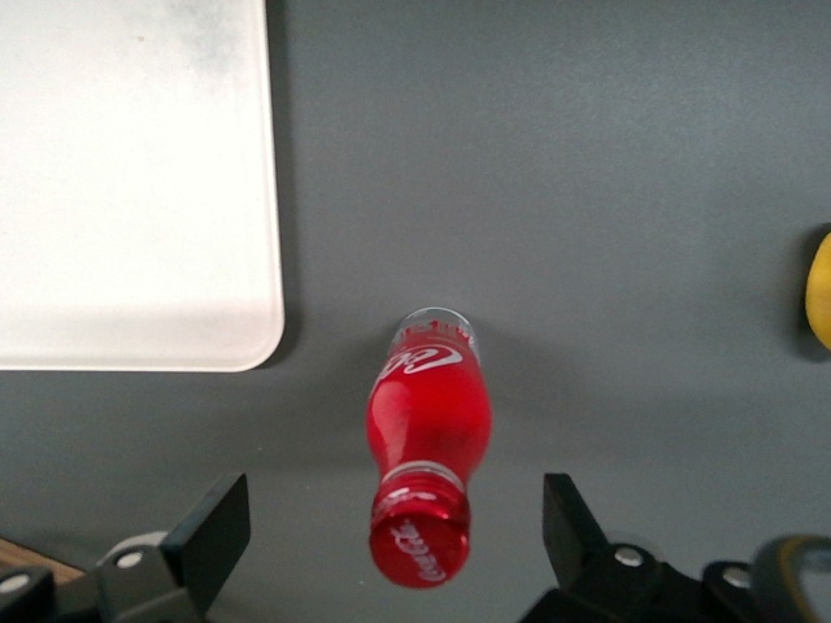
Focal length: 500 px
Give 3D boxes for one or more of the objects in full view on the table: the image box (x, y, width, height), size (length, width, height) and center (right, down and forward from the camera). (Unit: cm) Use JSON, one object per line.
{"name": "red Coca-Cola bottle", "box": [367, 308, 124, 280], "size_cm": [4.3, 3.9, 18.6], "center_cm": [0.7, 3.1, 21.8]}

